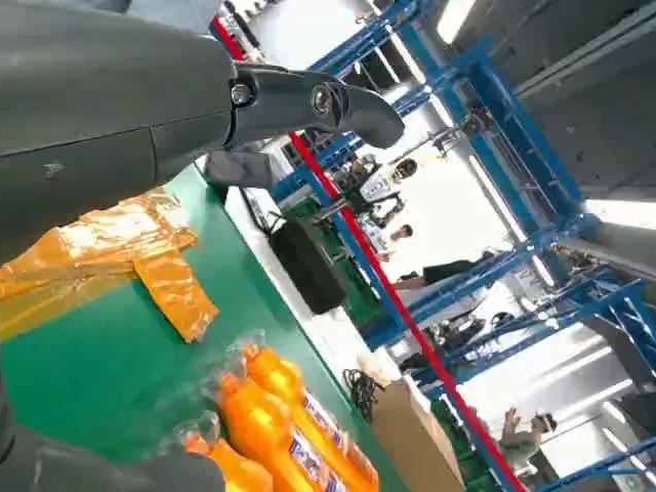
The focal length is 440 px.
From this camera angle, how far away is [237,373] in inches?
19.49

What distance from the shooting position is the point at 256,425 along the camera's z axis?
1.551 ft

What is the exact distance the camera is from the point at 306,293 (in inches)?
43.71

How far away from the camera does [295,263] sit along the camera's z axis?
110.9 cm
